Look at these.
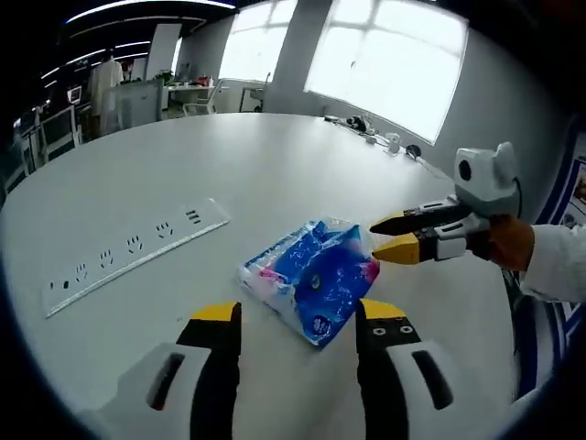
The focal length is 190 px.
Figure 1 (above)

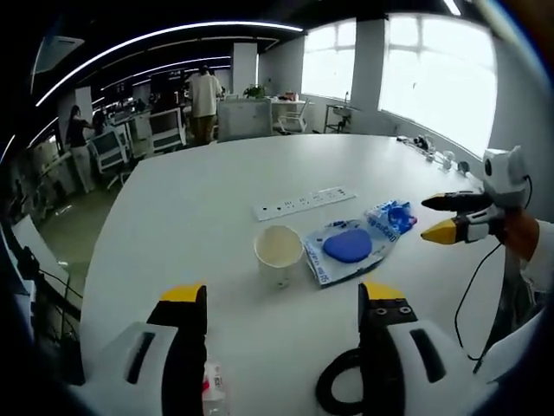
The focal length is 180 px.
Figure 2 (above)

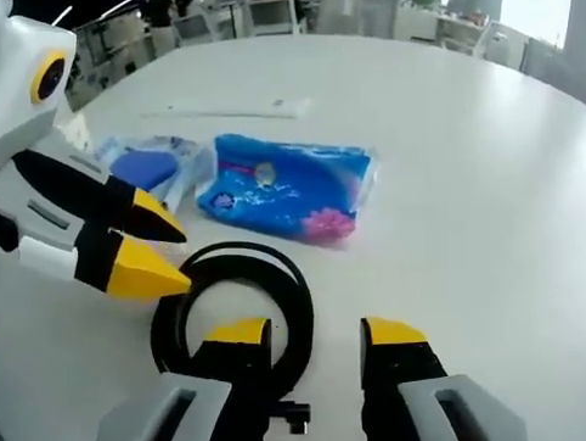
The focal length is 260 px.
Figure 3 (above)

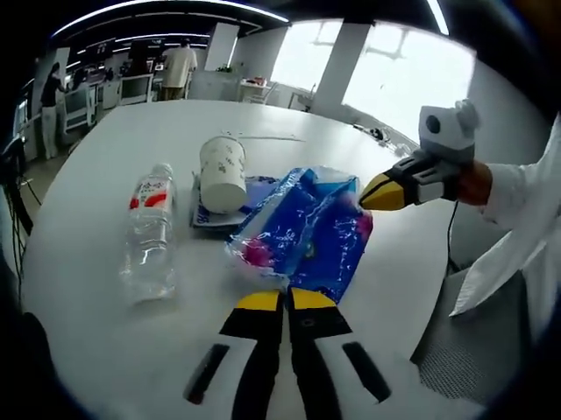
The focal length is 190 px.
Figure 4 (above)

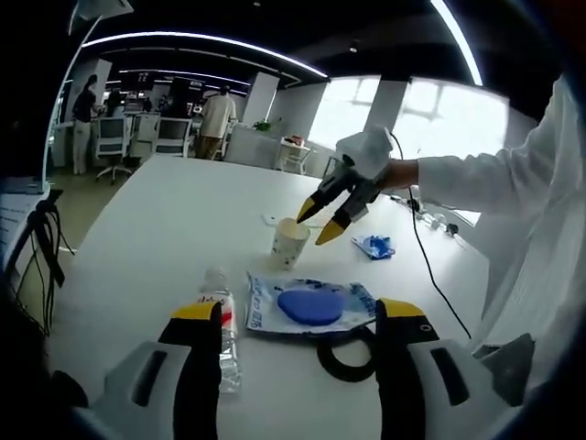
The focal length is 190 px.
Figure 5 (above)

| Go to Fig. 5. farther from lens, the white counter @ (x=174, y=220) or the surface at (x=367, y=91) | the surface at (x=367, y=91) |
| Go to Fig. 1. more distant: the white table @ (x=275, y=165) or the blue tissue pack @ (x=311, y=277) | the white table |
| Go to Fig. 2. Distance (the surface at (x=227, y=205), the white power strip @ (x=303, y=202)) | 191 millimetres |
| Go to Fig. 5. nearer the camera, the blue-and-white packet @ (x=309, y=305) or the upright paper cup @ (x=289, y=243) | the blue-and-white packet |
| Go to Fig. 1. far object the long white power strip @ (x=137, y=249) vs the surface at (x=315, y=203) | the surface at (x=315, y=203) |
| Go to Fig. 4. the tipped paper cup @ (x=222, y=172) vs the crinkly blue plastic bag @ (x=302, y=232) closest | the crinkly blue plastic bag |
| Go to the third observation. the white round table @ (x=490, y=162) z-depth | 220 millimetres |
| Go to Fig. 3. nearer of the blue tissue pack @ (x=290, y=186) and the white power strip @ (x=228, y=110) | the blue tissue pack |
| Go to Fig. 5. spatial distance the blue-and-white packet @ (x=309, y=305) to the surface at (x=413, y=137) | 2940 millimetres |
